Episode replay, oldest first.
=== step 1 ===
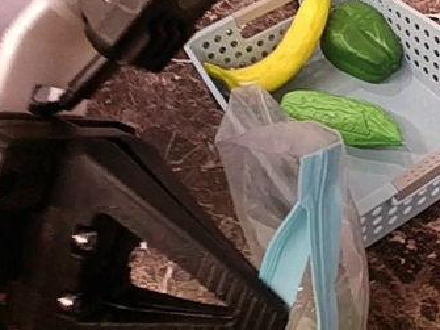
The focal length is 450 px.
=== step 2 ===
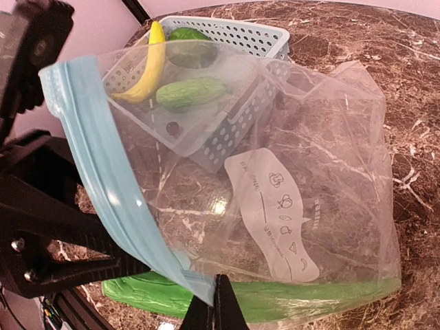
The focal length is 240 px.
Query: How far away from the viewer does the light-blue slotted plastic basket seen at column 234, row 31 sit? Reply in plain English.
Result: The light-blue slotted plastic basket seen at column 234, row 31 sits about 13 in away.
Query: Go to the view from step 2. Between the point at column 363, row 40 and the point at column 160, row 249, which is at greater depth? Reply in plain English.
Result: That's the point at column 363, row 40.
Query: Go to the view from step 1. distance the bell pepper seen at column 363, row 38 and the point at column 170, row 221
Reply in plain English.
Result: Close to 15 in.
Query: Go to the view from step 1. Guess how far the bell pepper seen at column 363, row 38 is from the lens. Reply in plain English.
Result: 17 in, roughly.
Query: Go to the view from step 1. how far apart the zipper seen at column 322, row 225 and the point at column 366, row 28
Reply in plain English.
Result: I'd say 15 in.
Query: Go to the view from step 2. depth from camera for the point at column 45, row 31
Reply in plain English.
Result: Approximately 3 in.
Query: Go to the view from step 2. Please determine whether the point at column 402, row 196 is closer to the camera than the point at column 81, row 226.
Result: Nope
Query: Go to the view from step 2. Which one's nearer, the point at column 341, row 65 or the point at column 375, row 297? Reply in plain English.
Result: I'd say the point at column 375, row 297.
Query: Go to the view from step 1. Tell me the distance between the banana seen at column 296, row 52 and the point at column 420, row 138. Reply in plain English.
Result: Looks like 6 in.
